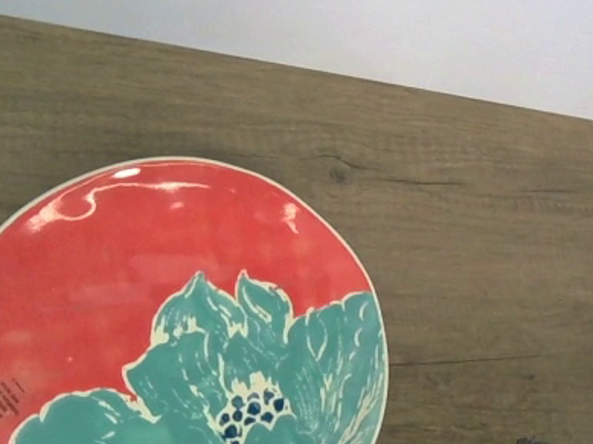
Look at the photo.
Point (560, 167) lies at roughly 489 millimeters from the camera.
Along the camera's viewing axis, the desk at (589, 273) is 445 millimeters out.
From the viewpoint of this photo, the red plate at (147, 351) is 310 millimeters away.
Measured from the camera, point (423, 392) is 365 millimeters away.
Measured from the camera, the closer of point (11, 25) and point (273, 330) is point (273, 330).
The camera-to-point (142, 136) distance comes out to 399 millimeters.
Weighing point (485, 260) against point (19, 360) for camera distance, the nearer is point (19, 360).
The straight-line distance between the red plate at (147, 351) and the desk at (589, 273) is 334 millimeters.
